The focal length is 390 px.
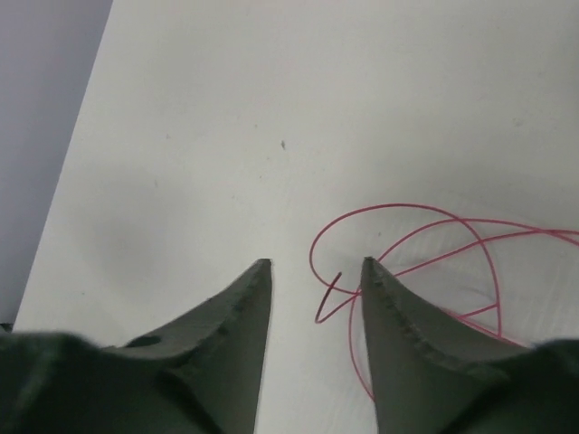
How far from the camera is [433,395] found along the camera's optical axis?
0.173 ft

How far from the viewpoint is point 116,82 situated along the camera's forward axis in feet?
1.304

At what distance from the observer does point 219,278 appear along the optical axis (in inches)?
10.52

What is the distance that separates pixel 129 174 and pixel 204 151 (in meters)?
0.096

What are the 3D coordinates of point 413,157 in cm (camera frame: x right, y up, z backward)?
(6.4, 3.0, -19.6)

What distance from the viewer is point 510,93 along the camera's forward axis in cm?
17.2

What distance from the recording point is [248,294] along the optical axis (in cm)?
10.5

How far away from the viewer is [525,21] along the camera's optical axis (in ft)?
0.569

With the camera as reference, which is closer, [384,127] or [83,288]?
[384,127]

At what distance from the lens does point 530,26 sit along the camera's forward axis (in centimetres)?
17.2

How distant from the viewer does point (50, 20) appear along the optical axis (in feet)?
1.454

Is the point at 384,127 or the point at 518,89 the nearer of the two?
the point at 518,89

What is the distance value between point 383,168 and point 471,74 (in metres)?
0.063

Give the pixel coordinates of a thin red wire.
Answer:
(479,237)

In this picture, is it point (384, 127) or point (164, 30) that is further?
point (164, 30)

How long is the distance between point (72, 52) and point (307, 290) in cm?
42.2

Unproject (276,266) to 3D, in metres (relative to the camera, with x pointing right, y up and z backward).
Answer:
(-0.008, -0.030, -0.240)

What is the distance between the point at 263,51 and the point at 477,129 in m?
0.163
